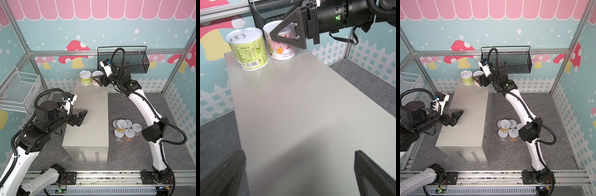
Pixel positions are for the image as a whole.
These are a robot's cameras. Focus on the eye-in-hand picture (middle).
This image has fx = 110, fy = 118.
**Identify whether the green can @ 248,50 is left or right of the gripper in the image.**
left

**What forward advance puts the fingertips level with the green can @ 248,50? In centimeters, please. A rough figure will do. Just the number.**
18

